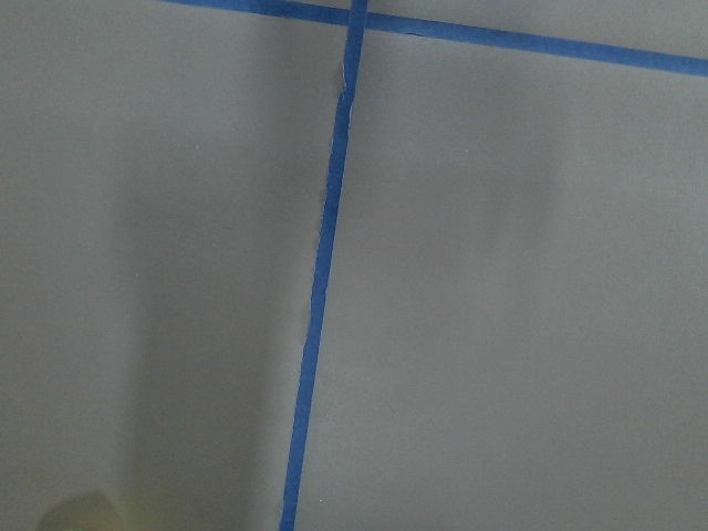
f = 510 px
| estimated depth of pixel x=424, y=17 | 31.3 centimetres |
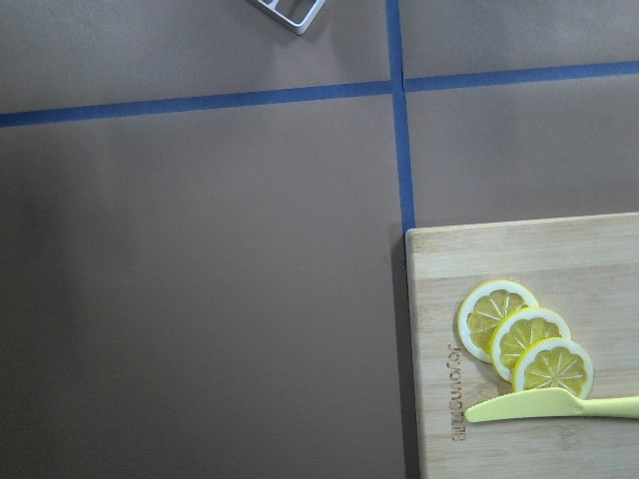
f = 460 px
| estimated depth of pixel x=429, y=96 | 34.1 centimetres |
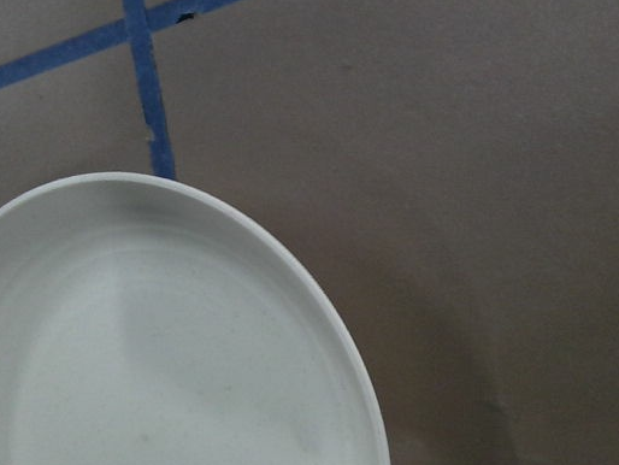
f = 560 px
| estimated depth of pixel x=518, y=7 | 17.9 centimetres |
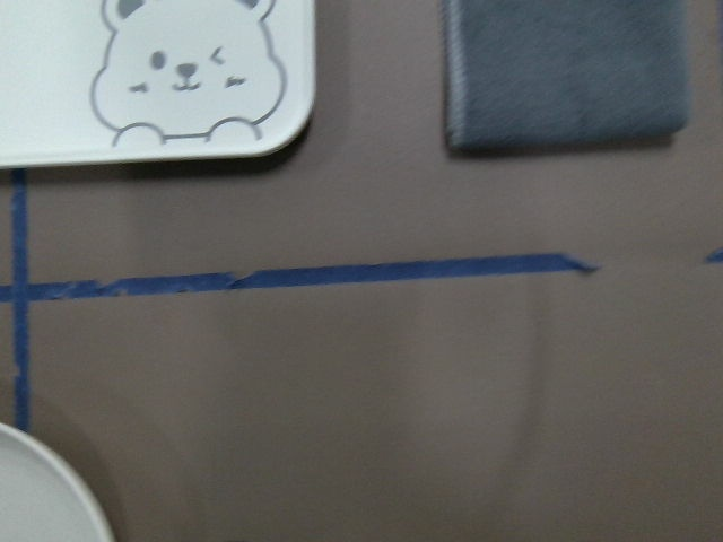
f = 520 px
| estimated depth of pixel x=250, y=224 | 29.3 centimetres |
